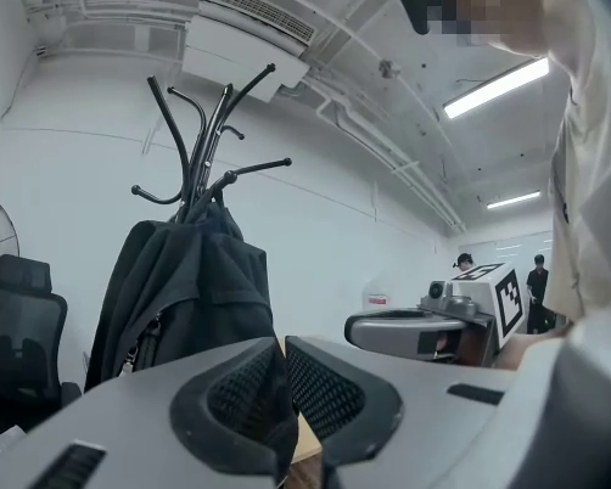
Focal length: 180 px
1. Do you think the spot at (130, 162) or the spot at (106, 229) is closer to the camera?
spot at (106, 229)
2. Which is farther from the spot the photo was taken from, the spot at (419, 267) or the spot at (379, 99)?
spot at (419, 267)
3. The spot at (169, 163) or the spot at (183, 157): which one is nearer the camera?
spot at (183, 157)
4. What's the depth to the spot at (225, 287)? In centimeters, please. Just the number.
22
